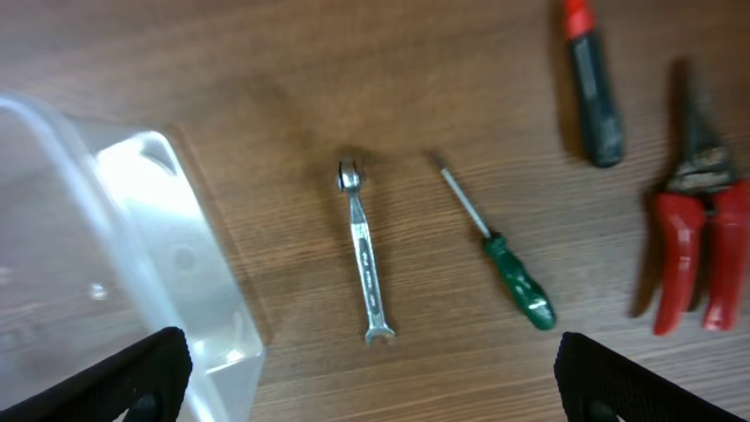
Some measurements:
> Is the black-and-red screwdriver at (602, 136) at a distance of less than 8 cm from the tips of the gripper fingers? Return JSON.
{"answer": false}
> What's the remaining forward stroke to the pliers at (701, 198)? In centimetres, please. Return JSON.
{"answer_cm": 14.3}
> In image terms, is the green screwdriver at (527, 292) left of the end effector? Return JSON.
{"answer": false}
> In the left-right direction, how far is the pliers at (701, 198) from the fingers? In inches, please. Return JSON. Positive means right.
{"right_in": 8.0}
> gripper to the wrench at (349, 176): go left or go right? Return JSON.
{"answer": "left"}
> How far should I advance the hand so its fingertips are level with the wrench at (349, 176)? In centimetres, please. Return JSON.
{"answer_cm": 11.5}
